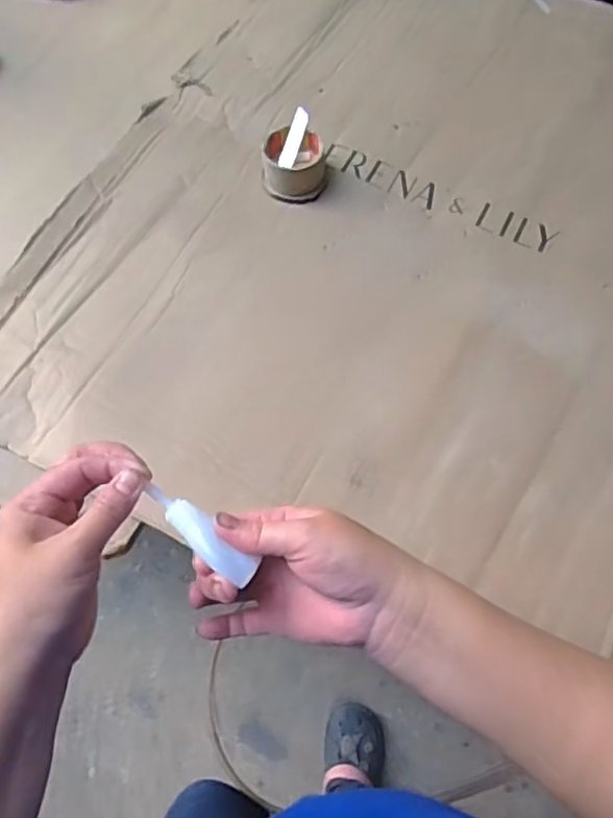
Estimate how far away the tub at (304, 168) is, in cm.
82.7
